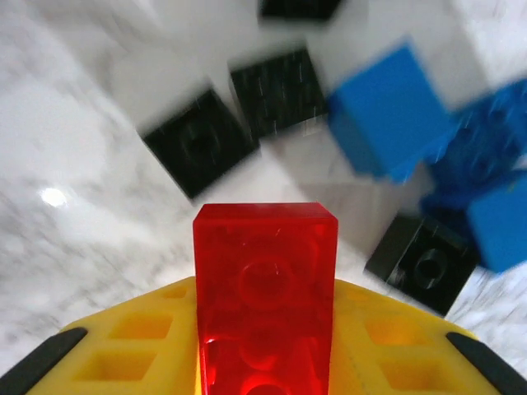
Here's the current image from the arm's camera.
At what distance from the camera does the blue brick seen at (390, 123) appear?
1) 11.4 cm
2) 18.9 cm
1
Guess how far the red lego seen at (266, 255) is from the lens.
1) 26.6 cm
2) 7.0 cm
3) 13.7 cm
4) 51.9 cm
2
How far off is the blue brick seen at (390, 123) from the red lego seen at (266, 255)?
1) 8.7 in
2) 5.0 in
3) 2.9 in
3
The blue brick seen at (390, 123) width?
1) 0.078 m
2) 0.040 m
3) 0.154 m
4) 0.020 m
2
